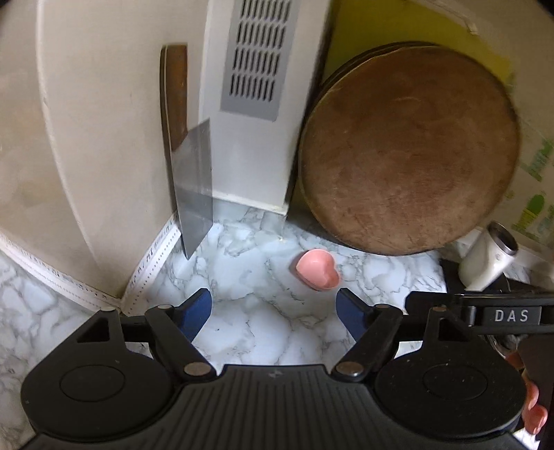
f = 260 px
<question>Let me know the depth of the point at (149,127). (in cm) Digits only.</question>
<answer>22.7</answer>
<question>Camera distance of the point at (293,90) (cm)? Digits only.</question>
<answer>29.7</answer>
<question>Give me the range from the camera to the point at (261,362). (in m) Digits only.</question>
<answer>0.296</answer>
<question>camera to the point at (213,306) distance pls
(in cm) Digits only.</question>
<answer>34.2</answer>
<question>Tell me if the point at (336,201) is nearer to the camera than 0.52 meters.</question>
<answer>Yes.</answer>
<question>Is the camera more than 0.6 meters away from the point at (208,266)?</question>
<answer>No.</answer>
